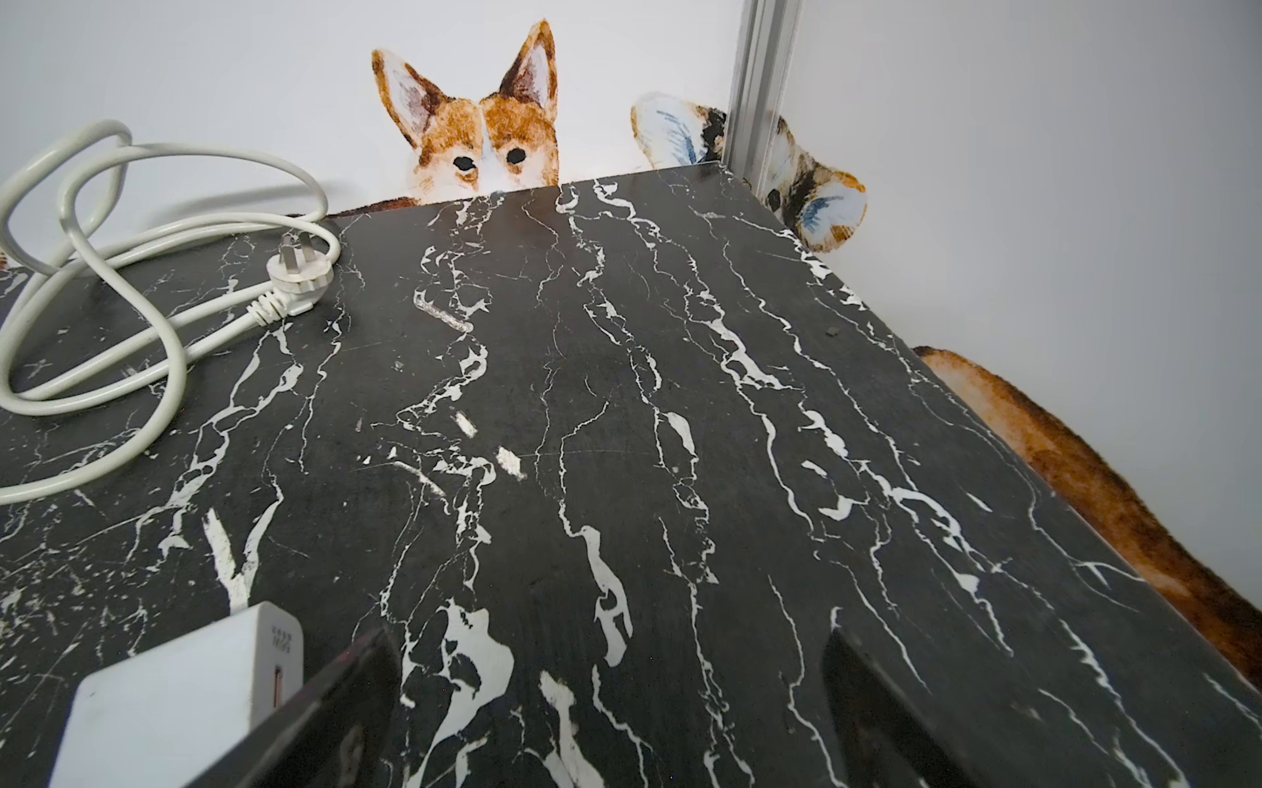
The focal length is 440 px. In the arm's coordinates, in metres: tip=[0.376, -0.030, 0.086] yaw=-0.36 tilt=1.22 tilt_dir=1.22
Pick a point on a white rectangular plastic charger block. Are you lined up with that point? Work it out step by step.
White rectangular plastic charger block: at (168, 707)
Where the gripper would land if lowered vertically: (620, 722)
Error right in the image ≈ -0.134 m
Error up in the image ≈ -0.002 m
Image right, in the arm's axes = (cos(yaw), sin(yaw)) = (cos(-0.36), sin(-0.36)) = (0.936, -0.352)
Image up, in the arm's axes = (-sin(yaw), cos(yaw)) = (0.352, 0.936)
Move = error right · image right + error up · image up = -0.134 · (0.936, -0.352) + (-0.002) · (0.352, 0.936) = (-0.126, 0.045) m
Goal = tip + move = (0.376, -0.030) + (-0.126, 0.045) = (0.250, 0.015) m
Length of the move = √((-0.126)² + 0.045²) = 0.134 m
Lined up (within 0.02 m)? 0.134 ≥ 0.02, so no
